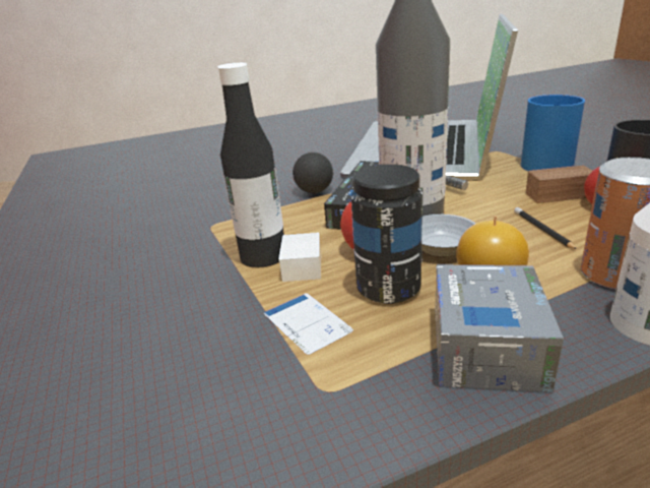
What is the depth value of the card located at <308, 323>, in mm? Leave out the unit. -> 478
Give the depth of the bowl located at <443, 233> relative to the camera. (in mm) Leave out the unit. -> 613
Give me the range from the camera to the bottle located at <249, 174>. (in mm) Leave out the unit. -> 530
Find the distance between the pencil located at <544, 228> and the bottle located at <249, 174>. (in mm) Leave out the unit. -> 375
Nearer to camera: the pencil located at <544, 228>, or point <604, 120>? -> pencil located at <544, 228>
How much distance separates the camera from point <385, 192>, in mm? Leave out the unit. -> 436
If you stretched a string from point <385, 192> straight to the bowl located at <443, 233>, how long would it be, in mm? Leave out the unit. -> 204
